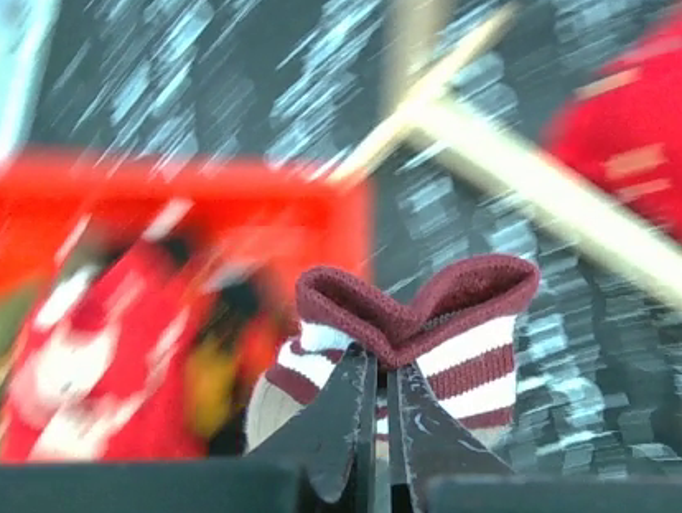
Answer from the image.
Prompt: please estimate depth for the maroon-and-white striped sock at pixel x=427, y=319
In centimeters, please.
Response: 14.0 cm.

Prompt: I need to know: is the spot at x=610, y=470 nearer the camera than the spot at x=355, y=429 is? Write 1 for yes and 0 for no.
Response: 0

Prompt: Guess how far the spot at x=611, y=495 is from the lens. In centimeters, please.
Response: 3.2 cm.

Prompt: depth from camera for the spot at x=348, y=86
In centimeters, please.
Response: 57.1 cm.

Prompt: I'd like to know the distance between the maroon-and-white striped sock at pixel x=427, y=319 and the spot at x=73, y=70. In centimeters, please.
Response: 53.0 cm.

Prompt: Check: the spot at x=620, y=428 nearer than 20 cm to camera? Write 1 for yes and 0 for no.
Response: 0

